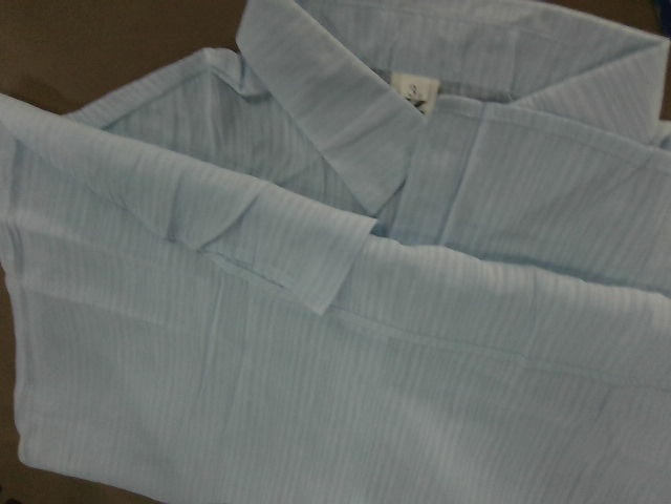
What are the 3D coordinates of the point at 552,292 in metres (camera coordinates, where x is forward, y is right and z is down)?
(0.279, 0.124, 0.024)

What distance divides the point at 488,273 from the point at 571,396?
10.1 cm

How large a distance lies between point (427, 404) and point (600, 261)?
141 millimetres

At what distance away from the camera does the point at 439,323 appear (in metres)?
0.303

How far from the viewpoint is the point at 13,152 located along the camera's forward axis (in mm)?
311

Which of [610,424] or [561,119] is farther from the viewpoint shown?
[610,424]

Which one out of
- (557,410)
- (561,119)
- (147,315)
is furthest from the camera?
(147,315)

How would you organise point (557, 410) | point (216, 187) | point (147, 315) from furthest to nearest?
point (147, 315)
point (557, 410)
point (216, 187)

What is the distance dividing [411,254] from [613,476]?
198 millimetres

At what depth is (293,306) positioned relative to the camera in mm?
315

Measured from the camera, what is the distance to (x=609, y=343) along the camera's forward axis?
287 mm

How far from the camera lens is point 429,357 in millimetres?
315

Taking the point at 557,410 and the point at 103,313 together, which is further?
the point at 103,313

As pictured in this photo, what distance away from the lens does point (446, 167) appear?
0.888ft

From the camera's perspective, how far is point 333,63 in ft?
0.859

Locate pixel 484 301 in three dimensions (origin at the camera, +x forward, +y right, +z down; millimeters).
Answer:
(290, 88, 31)

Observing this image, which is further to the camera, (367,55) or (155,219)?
(155,219)

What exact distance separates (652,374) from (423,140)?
0.647 ft

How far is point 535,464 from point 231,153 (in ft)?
0.924

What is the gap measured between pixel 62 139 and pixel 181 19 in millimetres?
109

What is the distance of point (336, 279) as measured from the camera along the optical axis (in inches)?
11.89

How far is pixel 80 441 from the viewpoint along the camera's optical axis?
385mm

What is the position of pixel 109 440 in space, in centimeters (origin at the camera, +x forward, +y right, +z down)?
(38.1, -17.9, 15.0)
